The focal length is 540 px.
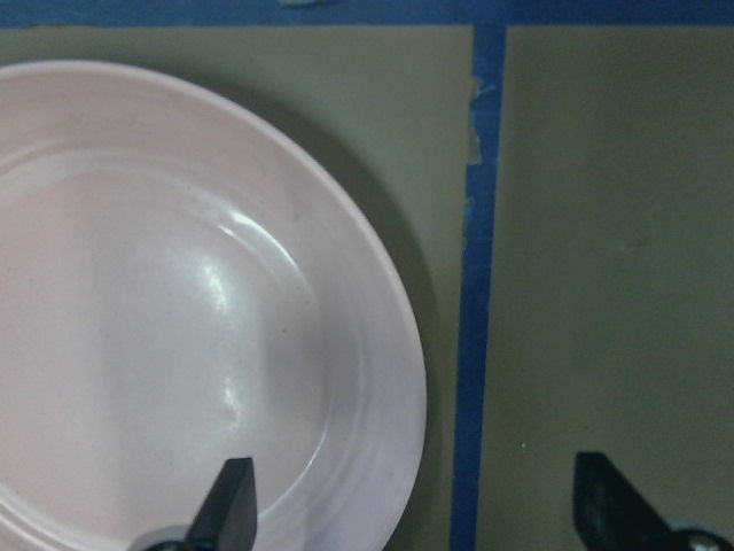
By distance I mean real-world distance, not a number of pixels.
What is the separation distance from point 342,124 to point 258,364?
0.304 ft

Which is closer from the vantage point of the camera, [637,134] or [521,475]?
[637,134]

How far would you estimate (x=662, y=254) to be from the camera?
186 millimetres

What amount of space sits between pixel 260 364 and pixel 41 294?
0.08 meters

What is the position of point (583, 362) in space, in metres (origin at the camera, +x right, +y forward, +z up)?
(0.076, 0.197, -0.032)

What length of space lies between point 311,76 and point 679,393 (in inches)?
6.84

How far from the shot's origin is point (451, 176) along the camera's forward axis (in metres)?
0.18

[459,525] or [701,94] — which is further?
[459,525]

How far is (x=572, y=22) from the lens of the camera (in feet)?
0.55

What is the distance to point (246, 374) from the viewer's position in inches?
7.96

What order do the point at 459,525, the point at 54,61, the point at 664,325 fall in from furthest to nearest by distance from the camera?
1. the point at 459,525
2. the point at 664,325
3. the point at 54,61

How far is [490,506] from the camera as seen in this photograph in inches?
8.39

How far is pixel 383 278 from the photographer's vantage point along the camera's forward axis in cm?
19.0

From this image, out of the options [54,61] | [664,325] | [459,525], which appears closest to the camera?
[54,61]

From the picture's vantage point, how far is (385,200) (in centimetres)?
18.4

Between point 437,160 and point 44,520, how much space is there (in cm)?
21.7

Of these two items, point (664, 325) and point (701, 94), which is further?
point (664, 325)

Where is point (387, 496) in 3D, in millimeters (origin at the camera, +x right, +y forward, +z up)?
(4, 204, -84)

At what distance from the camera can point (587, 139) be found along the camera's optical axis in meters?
0.18

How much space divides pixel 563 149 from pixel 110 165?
0.504 ft

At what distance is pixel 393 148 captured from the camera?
18.0 cm

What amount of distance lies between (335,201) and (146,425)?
0.12 metres

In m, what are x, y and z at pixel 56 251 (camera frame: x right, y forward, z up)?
(-0.115, 0.192, 0.008)
